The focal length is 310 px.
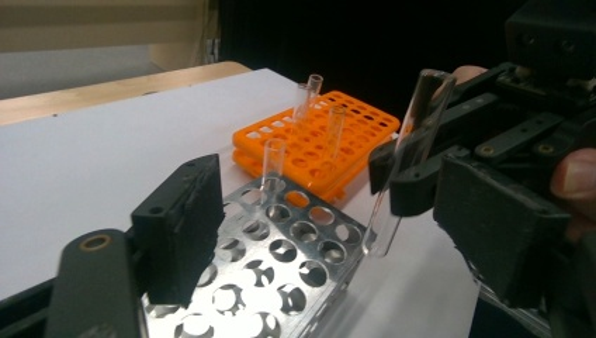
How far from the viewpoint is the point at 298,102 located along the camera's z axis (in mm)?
320

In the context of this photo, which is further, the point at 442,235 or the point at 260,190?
the point at 442,235

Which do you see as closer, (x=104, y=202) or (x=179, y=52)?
(x=104, y=202)

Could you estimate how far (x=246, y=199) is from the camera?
0.227 m

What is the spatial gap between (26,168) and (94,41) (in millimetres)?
1505

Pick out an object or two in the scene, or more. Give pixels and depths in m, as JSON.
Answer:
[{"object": "orange rack", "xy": [316, 138], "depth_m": 0.370}]

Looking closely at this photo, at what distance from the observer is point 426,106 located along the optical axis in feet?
0.419

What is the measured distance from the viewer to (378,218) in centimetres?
15.2

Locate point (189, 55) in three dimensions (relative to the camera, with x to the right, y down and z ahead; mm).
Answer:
(-653, -680, 1824)

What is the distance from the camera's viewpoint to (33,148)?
324 millimetres

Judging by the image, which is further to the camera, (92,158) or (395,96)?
(395,96)

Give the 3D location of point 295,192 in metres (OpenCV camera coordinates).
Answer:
(-0.002, 0.018, 0.246)

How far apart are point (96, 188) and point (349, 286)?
0.261m

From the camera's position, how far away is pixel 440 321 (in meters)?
0.262

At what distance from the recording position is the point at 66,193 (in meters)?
0.285

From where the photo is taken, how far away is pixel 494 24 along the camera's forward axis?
0.842 metres

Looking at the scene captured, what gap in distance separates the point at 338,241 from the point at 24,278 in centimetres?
22.7

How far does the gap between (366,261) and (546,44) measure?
0.221 meters
